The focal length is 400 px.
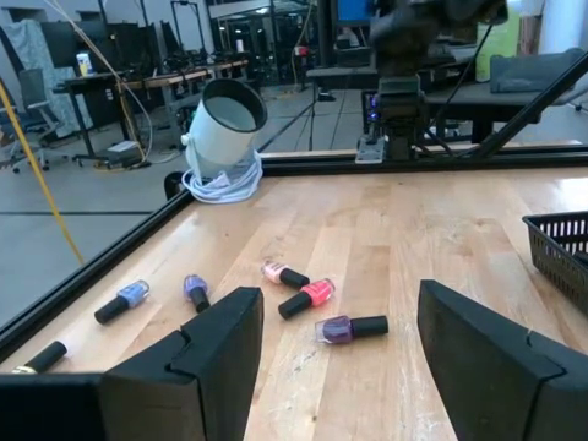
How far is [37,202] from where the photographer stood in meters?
3.39

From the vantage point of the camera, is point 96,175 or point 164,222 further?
point 96,175

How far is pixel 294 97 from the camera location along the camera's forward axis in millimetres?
4571

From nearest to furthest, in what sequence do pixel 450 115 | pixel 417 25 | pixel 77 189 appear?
pixel 417 25 < pixel 450 115 < pixel 77 189

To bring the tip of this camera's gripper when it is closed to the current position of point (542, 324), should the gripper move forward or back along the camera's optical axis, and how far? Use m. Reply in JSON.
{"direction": "forward", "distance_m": 0.226}

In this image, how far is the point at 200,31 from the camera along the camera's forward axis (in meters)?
4.09

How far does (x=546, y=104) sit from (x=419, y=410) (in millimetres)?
589

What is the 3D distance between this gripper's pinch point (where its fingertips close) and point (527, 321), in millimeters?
309

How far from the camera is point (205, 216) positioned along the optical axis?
657 mm

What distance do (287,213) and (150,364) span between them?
561 millimetres

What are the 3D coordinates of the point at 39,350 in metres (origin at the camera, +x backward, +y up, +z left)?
(-0.386, -0.127, 0.247)

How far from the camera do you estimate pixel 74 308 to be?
1.478ft

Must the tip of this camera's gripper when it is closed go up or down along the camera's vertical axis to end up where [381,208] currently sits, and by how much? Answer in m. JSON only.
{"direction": "up", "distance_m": 0.038}

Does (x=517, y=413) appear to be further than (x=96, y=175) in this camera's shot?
No

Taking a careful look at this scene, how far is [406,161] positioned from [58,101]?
13.319ft

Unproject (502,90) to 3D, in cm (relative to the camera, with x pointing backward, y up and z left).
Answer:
(-98.7, 32.9, -52.7)

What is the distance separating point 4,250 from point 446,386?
122.18 inches

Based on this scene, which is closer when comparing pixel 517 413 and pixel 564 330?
pixel 517 413

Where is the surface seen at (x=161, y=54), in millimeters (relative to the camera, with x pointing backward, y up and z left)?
(-3951, 1642, 1314)

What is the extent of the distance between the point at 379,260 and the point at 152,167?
3.87 m

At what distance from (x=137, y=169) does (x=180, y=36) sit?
1453mm

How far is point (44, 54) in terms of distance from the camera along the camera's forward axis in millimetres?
3620

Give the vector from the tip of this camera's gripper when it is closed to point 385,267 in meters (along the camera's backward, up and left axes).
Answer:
(-0.341, -0.033, -0.092)

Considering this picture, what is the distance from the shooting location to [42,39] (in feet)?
11.67

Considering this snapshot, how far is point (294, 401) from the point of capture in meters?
0.30

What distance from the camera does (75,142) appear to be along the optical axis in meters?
4.59

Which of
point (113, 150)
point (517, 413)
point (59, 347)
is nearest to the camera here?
point (517, 413)
